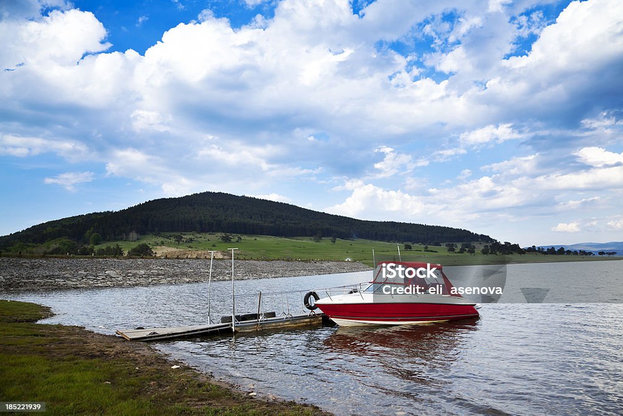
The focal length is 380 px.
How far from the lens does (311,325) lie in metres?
28.7

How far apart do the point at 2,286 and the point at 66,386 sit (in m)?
51.4

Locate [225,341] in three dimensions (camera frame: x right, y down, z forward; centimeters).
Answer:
(-520, 808, 2295)

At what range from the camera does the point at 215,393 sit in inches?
468

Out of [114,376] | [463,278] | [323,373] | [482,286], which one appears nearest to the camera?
[114,376]

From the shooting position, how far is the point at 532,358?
18185 mm

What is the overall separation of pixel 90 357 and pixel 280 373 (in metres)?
7.72

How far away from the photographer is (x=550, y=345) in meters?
21.1

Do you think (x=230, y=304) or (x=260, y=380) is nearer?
(x=260, y=380)

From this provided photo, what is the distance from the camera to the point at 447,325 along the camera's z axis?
28.3 m

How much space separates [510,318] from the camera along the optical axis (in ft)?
102

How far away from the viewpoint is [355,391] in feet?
44.1

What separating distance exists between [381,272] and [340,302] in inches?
162

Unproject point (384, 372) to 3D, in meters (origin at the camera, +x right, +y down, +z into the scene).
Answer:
(3.10, 7.00, 16.09)

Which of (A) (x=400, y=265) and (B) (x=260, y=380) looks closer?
(B) (x=260, y=380)

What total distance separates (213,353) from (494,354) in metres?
14.3

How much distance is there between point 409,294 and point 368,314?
3.63m

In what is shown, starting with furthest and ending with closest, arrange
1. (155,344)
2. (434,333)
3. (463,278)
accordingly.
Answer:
1. (463,278)
2. (434,333)
3. (155,344)

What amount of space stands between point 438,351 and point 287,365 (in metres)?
8.30

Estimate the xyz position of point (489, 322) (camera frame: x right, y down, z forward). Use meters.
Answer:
(14.05, 9.00, 29.85)

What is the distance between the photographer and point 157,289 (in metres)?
53.9

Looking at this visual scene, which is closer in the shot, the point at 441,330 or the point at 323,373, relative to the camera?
the point at 323,373

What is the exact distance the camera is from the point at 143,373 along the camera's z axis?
542 inches
